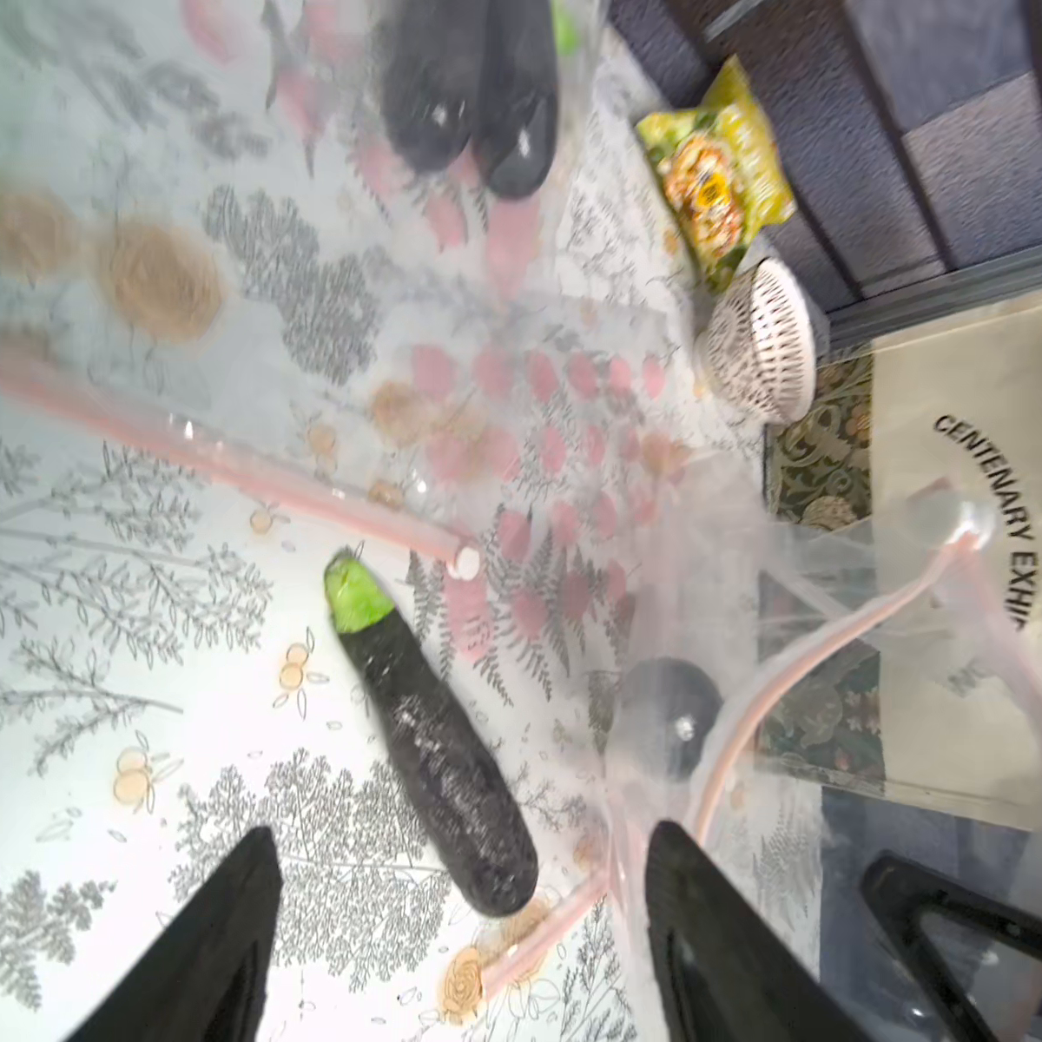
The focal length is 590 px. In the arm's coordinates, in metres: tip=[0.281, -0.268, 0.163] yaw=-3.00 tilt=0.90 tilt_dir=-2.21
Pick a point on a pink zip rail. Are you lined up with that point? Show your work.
Pink zip rail: at (537, 942)
Going straight down, the gripper lands at: (178, 716)
Gap right in the picture ≈ 0.180 m
Gap up in the picture ≈ -0.128 m
Picture right, in the arm's axes = (cos(yaw), sin(yaw)) = (cos(-3.00), sin(-3.00)) = (-0.990, -0.141)
Picture up, in the arm's axes = (-sin(yaw), cos(yaw)) = (0.141, -0.990)
Move = gap right * picture right + gap up * picture up = 0.180 * (-0.990, -0.141) + (-0.128) * (0.141, -0.990) = (-0.196, 0.101) m
New position = tip + move = (0.281, -0.268) + (-0.196, 0.101) = (0.085, -0.167) m
Distance to move = sqrt((-0.196)^2 + 0.101^2) = 0.220 m
Lined up (within 0.02 m)? 0.220 >= 0.02, so no
